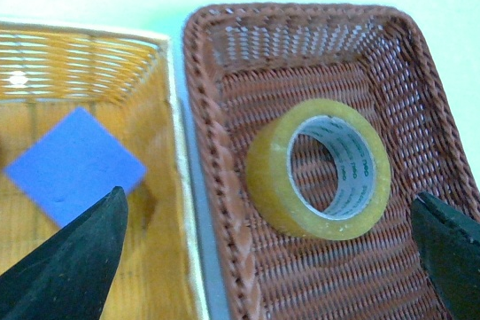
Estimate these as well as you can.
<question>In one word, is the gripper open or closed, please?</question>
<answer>Open</answer>
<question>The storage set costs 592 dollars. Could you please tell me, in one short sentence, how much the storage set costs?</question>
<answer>The storage set costs 592 dollars.</answer>
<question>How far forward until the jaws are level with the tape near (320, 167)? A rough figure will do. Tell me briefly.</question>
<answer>That'd be 8 inches.</answer>
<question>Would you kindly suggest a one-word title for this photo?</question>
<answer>Baskets</answer>
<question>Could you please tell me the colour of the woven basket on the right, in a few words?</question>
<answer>Reddish brown</answer>
